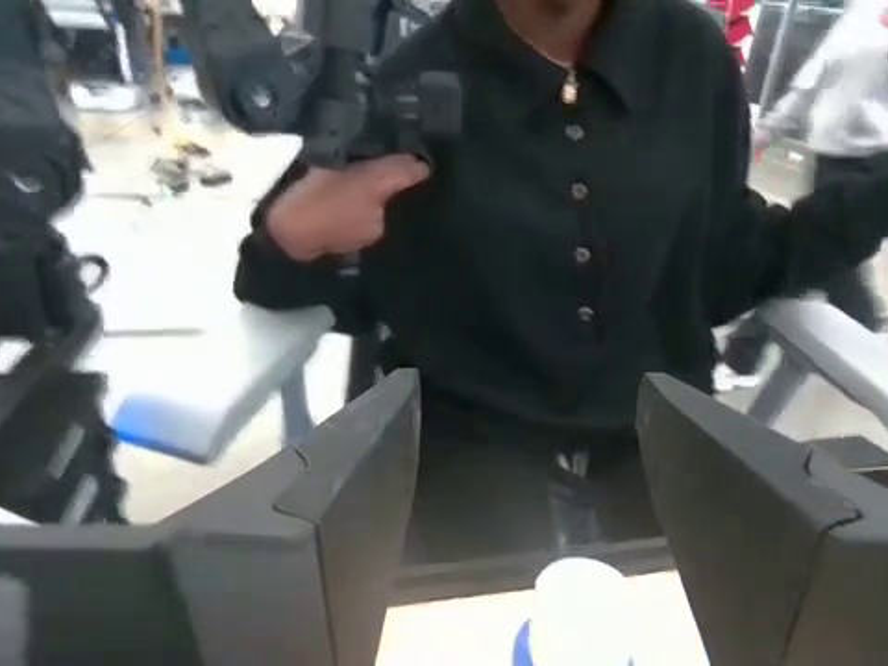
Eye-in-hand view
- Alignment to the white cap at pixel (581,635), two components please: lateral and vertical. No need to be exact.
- Right: 1 centimetre; down: 6 centimetres
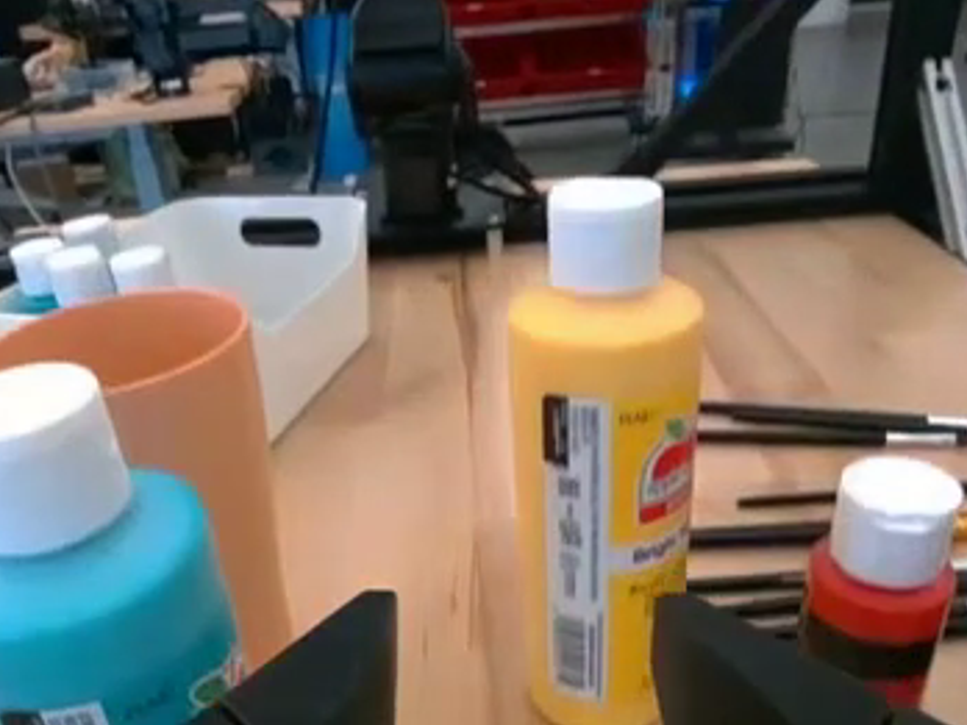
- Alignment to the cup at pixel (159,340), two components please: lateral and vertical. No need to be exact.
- Left: 10 centimetres; up: 0 centimetres
